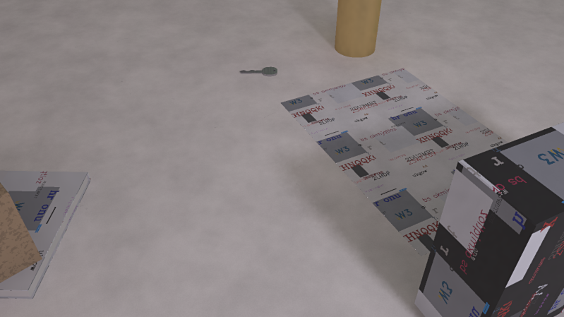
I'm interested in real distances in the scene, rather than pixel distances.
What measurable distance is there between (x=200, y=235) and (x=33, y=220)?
16.4cm

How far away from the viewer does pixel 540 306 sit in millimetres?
367

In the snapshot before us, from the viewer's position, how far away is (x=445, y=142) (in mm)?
591

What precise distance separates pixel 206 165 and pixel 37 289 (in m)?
0.213

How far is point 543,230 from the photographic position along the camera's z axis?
10.93 inches

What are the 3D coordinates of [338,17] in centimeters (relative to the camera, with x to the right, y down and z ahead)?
(8.7, -21.7, 74.1)

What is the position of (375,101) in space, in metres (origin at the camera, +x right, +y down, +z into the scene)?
(0.128, -0.079, 0.662)

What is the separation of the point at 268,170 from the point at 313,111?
13.3cm

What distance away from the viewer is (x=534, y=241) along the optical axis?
28.1cm

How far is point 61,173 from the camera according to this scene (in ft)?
1.735

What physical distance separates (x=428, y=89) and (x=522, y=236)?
0.435m

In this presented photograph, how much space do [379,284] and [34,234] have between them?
329 millimetres

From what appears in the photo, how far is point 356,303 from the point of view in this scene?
41.6 centimetres

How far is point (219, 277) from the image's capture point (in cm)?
43.8

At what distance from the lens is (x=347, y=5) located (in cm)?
71.2

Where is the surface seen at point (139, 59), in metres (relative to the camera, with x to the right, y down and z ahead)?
(-0.222, -0.154, 0.754)

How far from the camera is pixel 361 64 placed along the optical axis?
741 millimetres
